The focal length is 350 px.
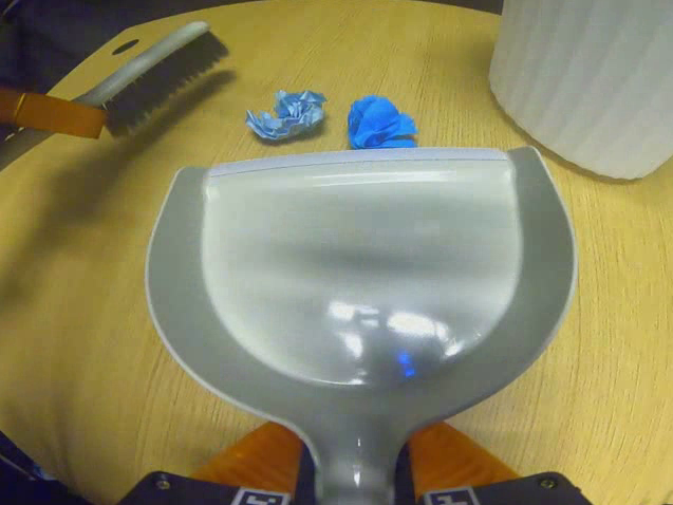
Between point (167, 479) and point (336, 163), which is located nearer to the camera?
point (167, 479)

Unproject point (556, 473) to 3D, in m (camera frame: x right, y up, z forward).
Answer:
(0.062, -0.072, 0.061)

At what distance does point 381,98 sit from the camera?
8.20 inches

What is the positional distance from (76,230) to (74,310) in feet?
0.256

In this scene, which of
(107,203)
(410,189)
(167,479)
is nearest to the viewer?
(167,479)

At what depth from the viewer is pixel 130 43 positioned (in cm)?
38.7

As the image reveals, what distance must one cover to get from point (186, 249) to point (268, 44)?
291mm

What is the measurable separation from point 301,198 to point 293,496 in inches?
6.09

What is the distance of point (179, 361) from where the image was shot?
0.124 meters

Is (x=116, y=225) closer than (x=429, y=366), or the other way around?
(x=429, y=366)

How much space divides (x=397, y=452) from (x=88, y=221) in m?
0.282

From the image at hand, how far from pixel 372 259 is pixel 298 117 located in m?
0.129

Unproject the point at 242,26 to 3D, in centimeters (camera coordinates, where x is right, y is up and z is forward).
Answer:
(-12.9, 33.6, 33.8)

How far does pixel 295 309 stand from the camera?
0.165m

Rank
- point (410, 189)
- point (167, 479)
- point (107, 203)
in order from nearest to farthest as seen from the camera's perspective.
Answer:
1. point (167, 479)
2. point (410, 189)
3. point (107, 203)

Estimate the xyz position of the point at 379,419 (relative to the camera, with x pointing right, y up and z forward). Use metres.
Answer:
(0.016, -0.075, 0.118)

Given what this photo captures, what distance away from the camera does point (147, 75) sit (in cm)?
20.2

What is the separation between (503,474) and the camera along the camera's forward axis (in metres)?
0.073

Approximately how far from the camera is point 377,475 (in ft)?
0.301

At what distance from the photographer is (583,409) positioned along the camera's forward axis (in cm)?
13.4

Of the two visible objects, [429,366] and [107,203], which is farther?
[107,203]

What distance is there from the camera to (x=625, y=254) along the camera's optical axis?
0.171m

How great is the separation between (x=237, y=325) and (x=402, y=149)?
5.36 inches
